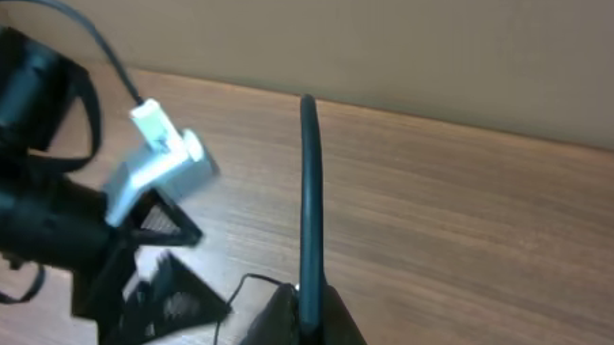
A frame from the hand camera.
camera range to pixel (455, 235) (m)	0.533
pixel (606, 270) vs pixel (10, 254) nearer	pixel (10, 254)
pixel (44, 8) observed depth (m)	0.780
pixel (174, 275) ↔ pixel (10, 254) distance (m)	0.097
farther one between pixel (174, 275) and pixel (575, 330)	pixel (575, 330)
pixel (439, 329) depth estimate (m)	0.480
